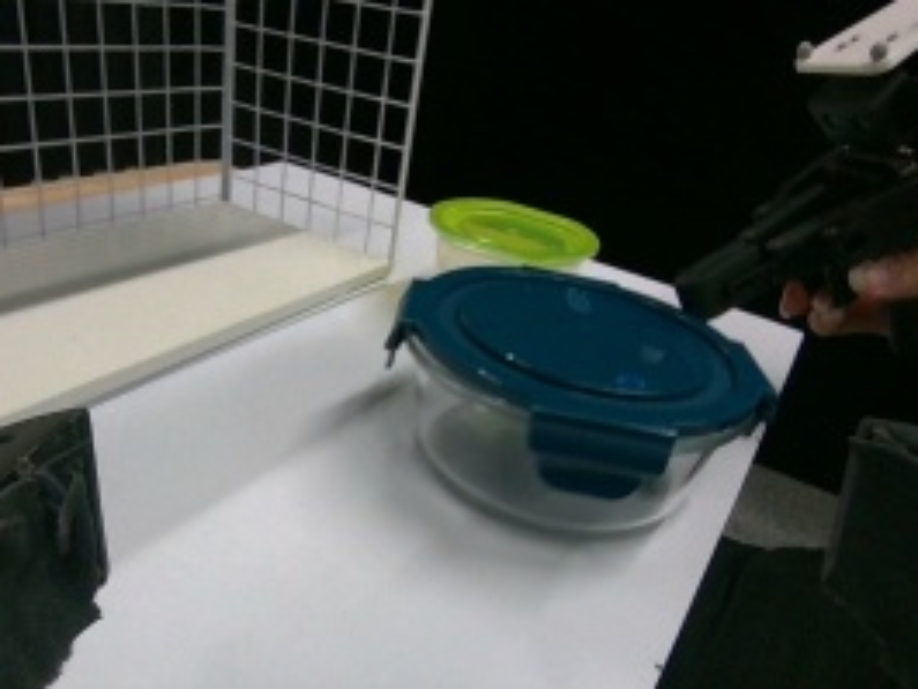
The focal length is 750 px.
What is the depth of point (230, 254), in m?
0.48
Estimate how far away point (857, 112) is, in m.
0.32
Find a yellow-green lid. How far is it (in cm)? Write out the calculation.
Position in the image: (510, 230)
Edges: (430, 211), (595, 253)
Span in pixels = sqrt((595 - 430)^2 + (253 - 211)^2) = 170 px
True span ≈ 10.2 cm
Distance = focal length * true span / span in pixels = 750 * 10.2 / 170 = 45.0 cm
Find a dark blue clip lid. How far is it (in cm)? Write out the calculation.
Position in the image: (580, 392)
Edges: (404, 308), (719, 443)
Span in pixels = sqrt((719 - 404)^2 + (443 - 308)^2) = 343 px
True span ≈ 13.6 cm
Distance = focal length * true span / span in pixels = 750 * 13.6 / 343 = 29.7 cm
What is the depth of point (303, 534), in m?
0.28
